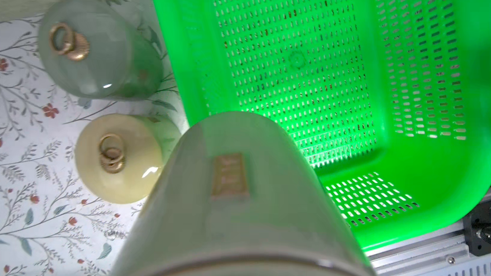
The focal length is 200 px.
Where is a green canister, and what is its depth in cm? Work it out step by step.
Location: (100, 60)
Endpoints: (66, 90), (127, 22)
Span in pixels = sqrt((127 - 66)^2 + (90 - 22)^2) = 91 px
Actual span ≈ 7.5 cm
Depth = focal length * actual span / span in pixels = 200 * 7.5 / 91 = 16.5 cm
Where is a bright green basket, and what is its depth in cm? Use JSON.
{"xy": [354, 51], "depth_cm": 25.6}
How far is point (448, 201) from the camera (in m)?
0.199
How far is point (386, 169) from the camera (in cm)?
26.1
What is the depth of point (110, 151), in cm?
17.1
